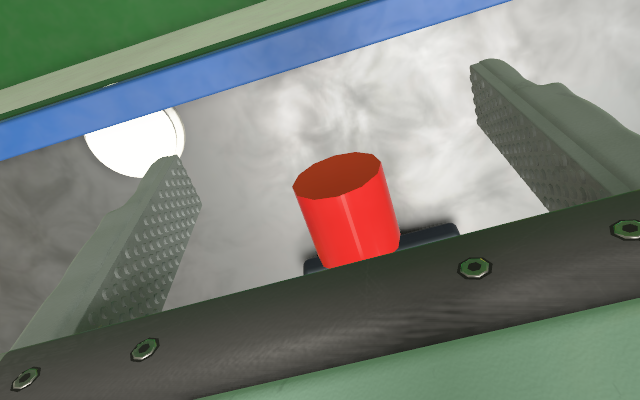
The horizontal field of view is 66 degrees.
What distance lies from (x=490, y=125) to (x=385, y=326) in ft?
0.384

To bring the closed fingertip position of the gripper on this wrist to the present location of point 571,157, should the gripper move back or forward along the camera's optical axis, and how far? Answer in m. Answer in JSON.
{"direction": "back", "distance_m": 0.080}

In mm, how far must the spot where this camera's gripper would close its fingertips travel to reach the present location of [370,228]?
93

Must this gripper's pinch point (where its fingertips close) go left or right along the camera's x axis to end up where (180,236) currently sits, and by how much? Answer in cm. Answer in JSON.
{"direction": "left", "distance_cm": 5.0}

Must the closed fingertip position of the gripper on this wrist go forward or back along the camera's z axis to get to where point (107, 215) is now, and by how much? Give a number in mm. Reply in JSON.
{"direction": "back", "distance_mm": 32}

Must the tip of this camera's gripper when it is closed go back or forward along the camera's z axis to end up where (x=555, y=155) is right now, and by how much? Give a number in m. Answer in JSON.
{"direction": "back", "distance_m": 0.073}

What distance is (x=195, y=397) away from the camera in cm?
6.4

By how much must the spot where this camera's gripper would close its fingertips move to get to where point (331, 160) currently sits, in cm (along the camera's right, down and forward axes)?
(0.4, -0.1, 10.8)

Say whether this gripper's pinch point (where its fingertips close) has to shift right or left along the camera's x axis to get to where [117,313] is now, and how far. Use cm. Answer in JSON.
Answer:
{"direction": "left", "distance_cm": 5.3}

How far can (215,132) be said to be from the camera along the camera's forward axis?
1.616 ft

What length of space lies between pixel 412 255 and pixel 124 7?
4.434 ft

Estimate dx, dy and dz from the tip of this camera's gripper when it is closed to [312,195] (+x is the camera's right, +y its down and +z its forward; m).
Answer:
(-0.006, 0.020, 0.077)

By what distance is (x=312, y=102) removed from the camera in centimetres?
47.9

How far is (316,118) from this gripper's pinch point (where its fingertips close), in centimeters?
30.8

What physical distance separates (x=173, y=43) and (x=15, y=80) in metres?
0.614

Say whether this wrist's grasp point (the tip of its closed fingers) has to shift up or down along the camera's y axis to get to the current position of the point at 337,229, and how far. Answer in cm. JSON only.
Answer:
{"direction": "down", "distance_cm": 3.9}

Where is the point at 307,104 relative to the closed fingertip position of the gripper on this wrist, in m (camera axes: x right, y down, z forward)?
(-0.015, -0.071, 0.295)

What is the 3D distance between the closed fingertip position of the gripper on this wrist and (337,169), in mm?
96

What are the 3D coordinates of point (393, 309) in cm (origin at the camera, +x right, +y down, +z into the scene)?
(1.0, 1.5, 6.6)

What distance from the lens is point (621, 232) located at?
0.065m
